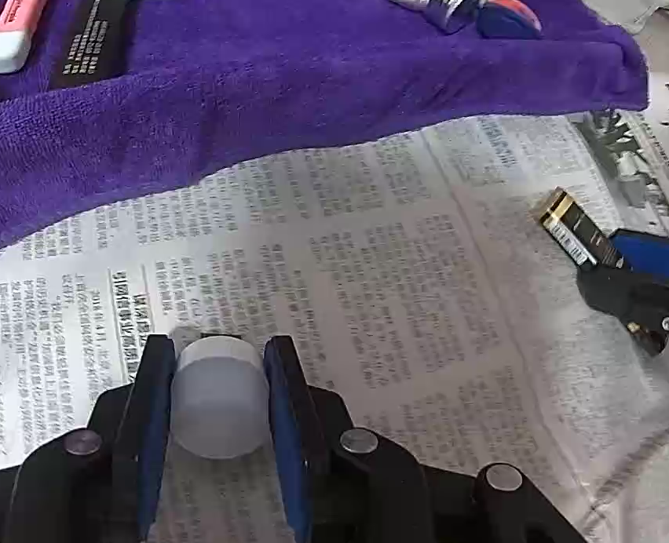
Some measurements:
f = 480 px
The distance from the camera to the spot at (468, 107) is 19cm.
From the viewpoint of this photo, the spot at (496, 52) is 17cm away.
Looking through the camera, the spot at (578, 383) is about 16cm away.
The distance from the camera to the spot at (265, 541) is 11cm.
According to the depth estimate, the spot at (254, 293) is 14cm from the camera.
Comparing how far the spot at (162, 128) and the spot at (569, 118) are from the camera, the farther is the spot at (569, 118).
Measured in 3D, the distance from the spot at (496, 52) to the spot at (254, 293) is 13cm.
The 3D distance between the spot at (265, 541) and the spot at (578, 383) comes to 12cm.
